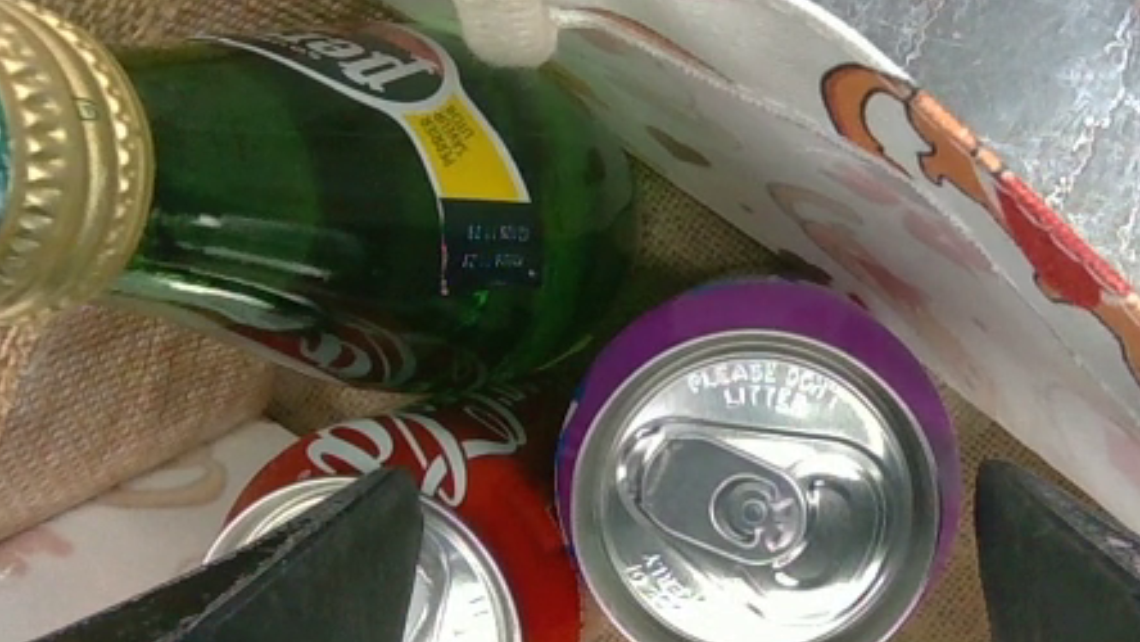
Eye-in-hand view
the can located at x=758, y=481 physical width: 6 centimeters
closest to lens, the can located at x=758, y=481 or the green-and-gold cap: the green-and-gold cap
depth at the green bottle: 13 centimeters
